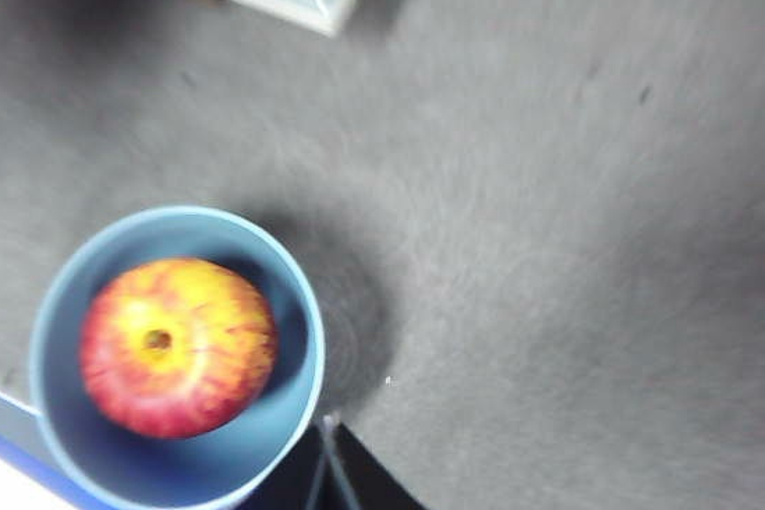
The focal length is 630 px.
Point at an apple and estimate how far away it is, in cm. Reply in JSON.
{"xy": [177, 333], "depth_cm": 23.5}
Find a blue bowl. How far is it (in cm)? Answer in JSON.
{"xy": [147, 477], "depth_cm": 25.8}
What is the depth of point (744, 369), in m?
0.255
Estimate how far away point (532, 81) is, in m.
0.288
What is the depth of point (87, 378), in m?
0.243
